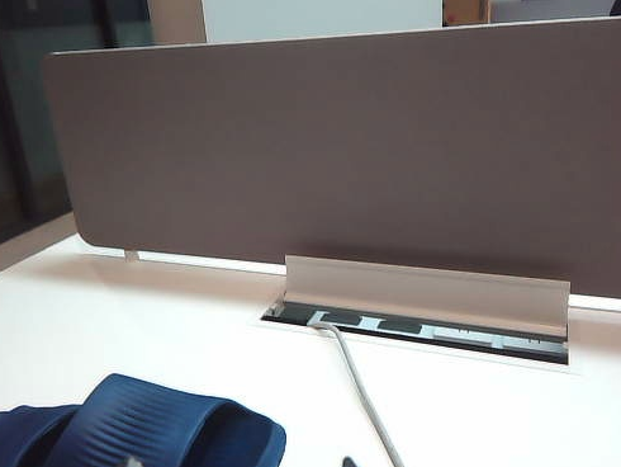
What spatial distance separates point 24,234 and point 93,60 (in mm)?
3034

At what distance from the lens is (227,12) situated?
209.5 cm

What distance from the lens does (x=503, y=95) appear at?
655 mm

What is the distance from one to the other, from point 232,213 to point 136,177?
0.176 m

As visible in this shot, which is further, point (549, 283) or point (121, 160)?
point (121, 160)

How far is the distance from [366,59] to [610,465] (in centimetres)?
48.9

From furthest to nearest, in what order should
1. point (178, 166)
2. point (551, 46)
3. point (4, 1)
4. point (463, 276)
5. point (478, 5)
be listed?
point (478, 5) > point (4, 1) > point (178, 166) > point (463, 276) > point (551, 46)

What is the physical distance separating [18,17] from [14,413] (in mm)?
3475

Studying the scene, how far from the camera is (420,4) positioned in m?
2.258

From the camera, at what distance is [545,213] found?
68.9cm

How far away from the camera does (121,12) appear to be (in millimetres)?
3950

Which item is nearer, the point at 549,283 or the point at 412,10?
the point at 549,283

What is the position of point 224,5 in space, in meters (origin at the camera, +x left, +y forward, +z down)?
(0.308, 2.084, -0.819)

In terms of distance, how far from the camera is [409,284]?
30.04 inches

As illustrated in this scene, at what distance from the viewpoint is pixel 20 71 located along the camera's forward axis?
3397mm

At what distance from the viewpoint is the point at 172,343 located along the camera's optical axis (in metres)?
0.721

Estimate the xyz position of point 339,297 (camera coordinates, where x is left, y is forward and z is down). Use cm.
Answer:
(-4.0, 80.4, 8.9)

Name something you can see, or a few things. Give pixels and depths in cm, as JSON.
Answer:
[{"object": "table", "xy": [516, 444], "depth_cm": 51.8}]
